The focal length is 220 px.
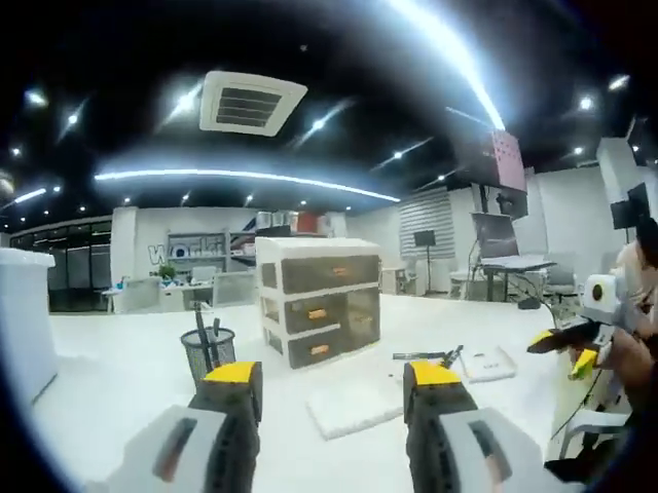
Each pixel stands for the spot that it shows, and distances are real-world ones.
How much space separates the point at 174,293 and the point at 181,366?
7.538 ft

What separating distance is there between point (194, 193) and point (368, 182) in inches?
155.41

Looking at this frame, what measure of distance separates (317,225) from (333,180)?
5.494 feet

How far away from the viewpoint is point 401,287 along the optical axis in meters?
4.435

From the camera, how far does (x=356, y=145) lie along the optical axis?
313.8cm

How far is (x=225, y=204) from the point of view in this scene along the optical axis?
4.836 m

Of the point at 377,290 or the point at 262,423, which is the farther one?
the point at 377,290

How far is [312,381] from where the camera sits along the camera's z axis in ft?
1.035

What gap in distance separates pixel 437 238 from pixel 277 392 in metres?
5.315

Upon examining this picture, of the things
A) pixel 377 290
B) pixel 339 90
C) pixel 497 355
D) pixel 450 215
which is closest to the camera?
pixel 497 355

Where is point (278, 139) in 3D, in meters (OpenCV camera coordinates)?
(-0.811, -1.769, 2.744)

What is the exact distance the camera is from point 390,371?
0.330 meters

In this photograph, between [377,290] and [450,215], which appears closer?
[377,290]

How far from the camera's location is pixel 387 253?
18.826 feet

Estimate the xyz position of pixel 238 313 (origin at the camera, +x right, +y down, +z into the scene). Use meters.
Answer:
(-0.403, 0.226, 0.834)

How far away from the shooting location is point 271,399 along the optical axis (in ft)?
0.859

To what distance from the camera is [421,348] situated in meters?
0.407

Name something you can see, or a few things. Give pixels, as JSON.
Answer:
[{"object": "white bench", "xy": [123, 380]}, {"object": "black mesh pen cup", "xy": [209, 351]}]
